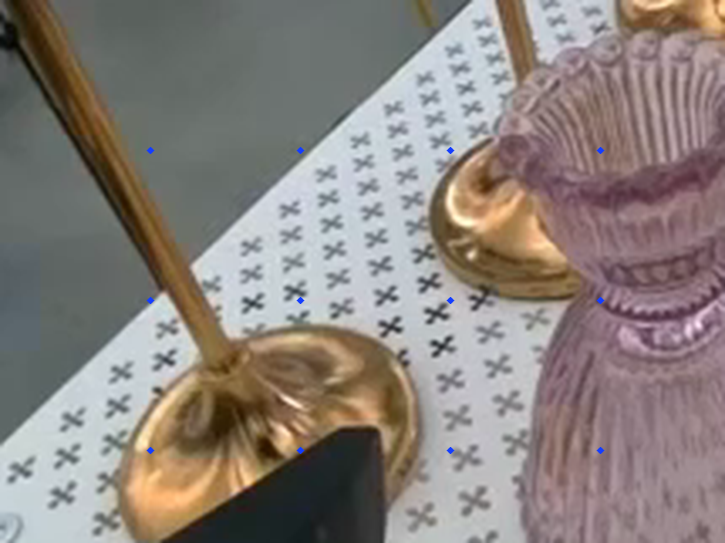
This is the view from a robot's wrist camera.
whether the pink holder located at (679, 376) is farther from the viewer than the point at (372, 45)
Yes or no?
no

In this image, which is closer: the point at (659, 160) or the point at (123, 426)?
the point at (659, 160)

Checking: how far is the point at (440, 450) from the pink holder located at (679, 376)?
approx. 7.9 cm

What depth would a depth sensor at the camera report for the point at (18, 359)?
approx. 192.4 cm

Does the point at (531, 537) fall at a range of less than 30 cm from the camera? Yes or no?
yes

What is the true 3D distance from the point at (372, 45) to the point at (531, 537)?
approx. 218.9 cm

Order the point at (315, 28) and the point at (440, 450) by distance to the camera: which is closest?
the point at (440, 450)

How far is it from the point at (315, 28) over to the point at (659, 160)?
approx. 235.7 cm

